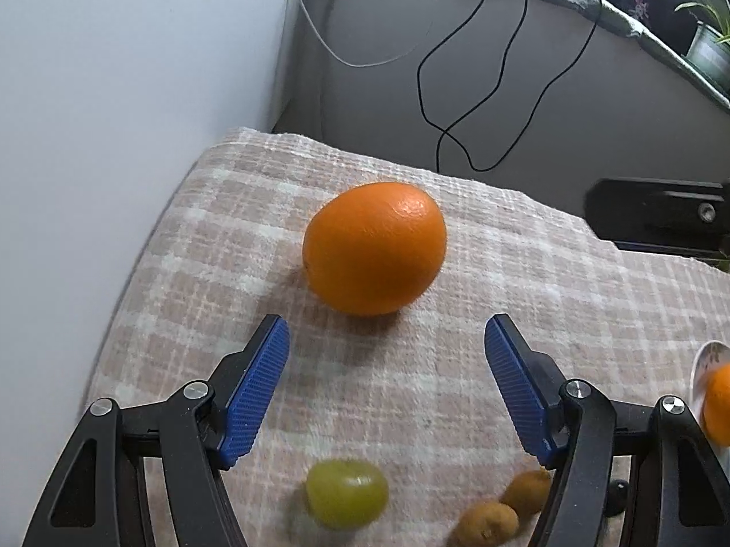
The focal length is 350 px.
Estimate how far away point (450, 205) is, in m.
0.265
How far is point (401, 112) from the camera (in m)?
0.522
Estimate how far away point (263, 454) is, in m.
0.128
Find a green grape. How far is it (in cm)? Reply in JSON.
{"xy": [347, 491], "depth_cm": 10.8}
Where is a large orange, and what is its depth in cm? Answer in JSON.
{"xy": [373, 248], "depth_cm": 15.4}
